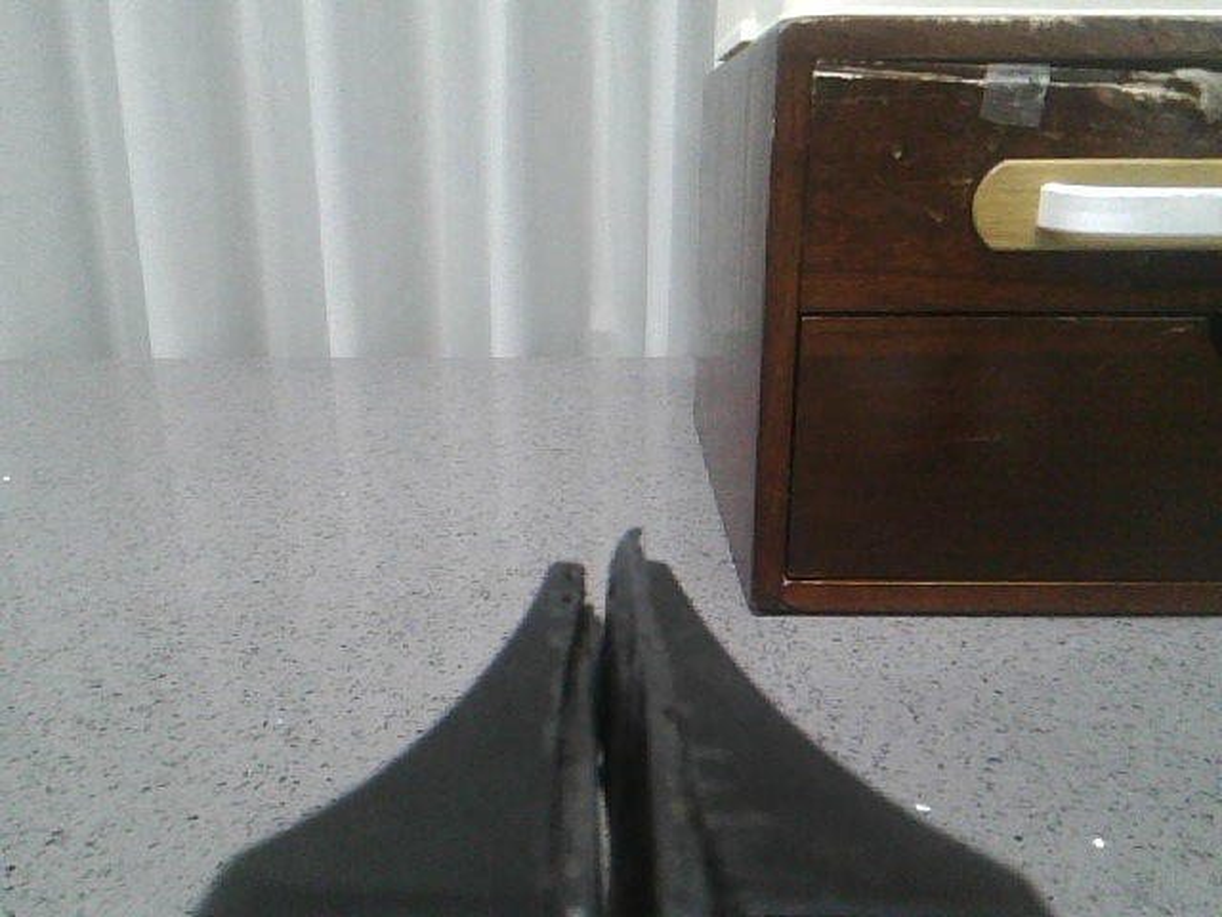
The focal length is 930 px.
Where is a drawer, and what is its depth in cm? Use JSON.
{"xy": [982, 449], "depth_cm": 33.6}
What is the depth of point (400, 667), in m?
0.32
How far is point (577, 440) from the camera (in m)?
0.56
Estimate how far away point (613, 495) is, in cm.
47.7
